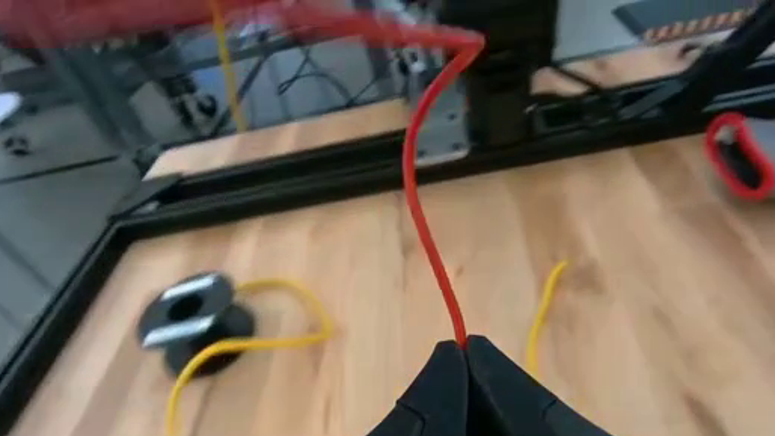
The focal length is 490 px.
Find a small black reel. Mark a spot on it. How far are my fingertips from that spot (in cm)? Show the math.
Where the fingertips would meet: at (466, 361), depth ≈ 11.0 cm
Small black reel: at (192, 317), depth ≈ 32.7 cm
Ahead = object depth - fingertip depth = 32.7 - 11.0 = 21.7 cm
Right of the fingertips ≈ -16.4 cm
Down from the fingertips ≈ 0.9 cm
Distance = √(ahead² + right² + down²) = √(21.7² + (-16.4)² + 0.9²) = 27.2 cm
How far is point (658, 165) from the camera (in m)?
0.373
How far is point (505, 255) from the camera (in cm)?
33.8
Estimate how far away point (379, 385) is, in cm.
28.5
